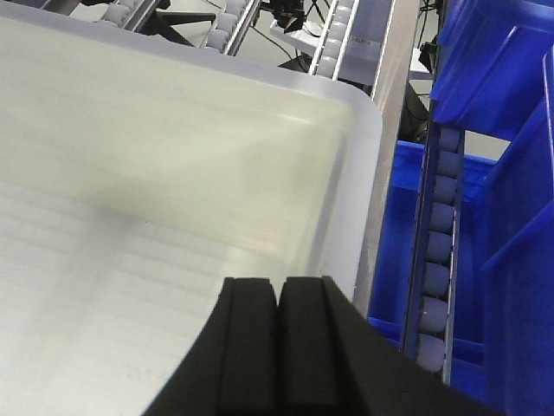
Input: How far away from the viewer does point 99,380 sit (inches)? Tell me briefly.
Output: 12.7 inches from the camera.
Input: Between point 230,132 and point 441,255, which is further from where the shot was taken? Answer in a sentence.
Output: It would be point 441,255.
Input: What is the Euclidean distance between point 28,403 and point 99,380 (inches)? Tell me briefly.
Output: 2.0 inches or so.
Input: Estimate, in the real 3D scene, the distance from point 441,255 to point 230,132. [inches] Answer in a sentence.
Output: It's about 10.8 inches.
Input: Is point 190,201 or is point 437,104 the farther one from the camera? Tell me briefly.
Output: Probably point 437,104.
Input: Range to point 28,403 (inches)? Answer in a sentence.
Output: The depth is 12.3 inches.
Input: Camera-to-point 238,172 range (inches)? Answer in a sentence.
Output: I'd say 11.1 inches.
